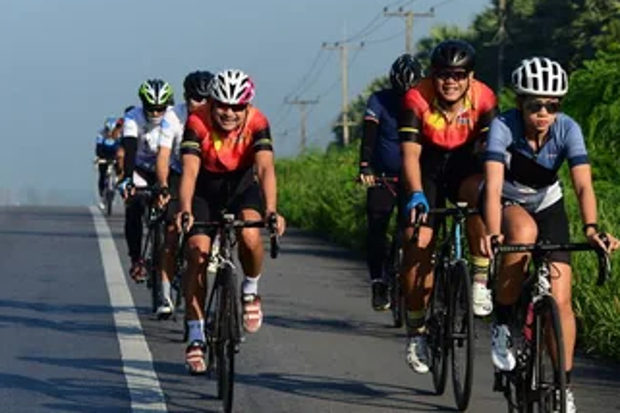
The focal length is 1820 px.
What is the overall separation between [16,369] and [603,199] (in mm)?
6783

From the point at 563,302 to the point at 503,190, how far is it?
84 cm

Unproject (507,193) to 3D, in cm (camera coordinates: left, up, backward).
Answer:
(-97, 6, -898)

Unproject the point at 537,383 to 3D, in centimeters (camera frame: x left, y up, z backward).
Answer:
(-102, -79, -816)

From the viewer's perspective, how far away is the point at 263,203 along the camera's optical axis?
34.8 ft

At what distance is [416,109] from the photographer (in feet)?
35.7

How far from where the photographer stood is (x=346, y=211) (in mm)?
25135

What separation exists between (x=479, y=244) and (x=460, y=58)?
1082 mm

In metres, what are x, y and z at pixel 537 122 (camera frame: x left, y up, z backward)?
(-1.10, 0.41, -8.76)

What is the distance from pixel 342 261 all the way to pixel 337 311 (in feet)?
19.6

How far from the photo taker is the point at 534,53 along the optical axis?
66.1m

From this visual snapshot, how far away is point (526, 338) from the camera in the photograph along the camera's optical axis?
27.7 feet

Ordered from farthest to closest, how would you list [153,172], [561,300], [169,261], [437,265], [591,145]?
[591,145], [153,172], [169,261], [437,265], [561,300]

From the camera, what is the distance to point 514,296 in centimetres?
881

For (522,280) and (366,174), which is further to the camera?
(366,174)

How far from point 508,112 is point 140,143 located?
283 inches

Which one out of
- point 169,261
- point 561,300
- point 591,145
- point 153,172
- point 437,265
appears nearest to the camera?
point 561,300

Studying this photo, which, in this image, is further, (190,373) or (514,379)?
(190,373)

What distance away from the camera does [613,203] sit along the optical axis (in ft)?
52.8

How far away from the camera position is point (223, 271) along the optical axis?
10.1 metres

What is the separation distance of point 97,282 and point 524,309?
9845 mm

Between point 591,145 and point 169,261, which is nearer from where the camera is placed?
point 169,261

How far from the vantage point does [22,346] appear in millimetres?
12662
